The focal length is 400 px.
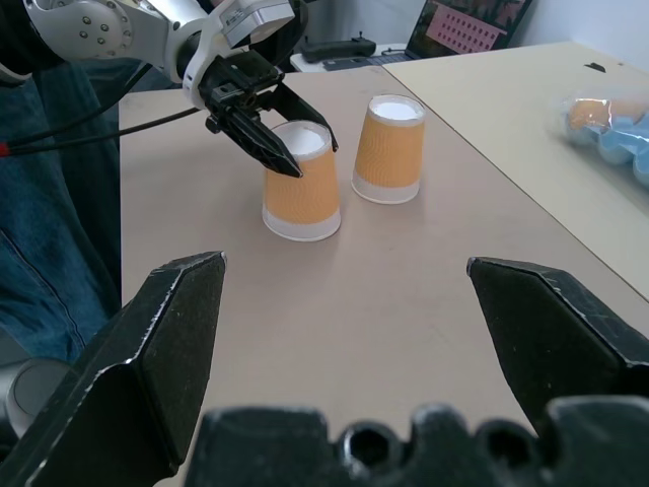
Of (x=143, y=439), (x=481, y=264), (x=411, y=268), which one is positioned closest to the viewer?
(x=143, y=439)

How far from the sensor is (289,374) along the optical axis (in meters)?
0.262

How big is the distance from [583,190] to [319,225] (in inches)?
11.38

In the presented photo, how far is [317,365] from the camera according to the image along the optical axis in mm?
267

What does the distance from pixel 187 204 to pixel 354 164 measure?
0.168 m

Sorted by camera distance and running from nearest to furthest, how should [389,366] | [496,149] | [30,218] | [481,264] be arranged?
[481,264]
[389,366]
[496,149]
[30,218]

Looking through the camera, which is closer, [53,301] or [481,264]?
[481,264]

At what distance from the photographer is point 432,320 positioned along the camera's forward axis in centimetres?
29.7

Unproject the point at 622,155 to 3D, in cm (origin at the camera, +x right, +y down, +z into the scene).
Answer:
(32.3, -9.3, 42.3)

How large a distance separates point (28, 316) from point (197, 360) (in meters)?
0.773

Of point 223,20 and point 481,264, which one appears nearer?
point 481,264

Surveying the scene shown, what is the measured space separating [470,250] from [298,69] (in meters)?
0.780

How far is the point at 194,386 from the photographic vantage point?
0.246 ft

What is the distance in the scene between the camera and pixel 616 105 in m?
0.457

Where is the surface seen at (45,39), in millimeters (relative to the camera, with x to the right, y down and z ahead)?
(-207, -154, 299)

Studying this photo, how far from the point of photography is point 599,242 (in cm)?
36.2

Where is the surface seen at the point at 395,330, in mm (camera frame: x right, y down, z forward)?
(55, 63, 289)

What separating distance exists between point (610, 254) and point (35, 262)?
78.6 centimetres

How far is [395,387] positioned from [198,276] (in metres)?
0.211

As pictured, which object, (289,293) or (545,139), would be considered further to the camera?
(545,139)

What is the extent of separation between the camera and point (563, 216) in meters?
0.388

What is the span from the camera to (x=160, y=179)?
15.85 inches

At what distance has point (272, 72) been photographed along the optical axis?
312 mm
